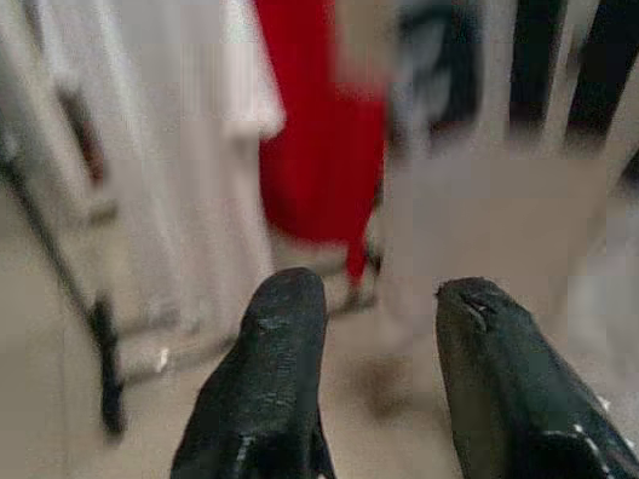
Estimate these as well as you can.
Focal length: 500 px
the spot at <86, 9> depth estimate: 27.2 inches
the spot at <421, 444> z distance from camera: 33.1 inches
the spot at <494, 303> to the spot at <303, 298> straight line: 1.2 inches
the spot at <229, 367> depth from viewpoint: 2.7 inches
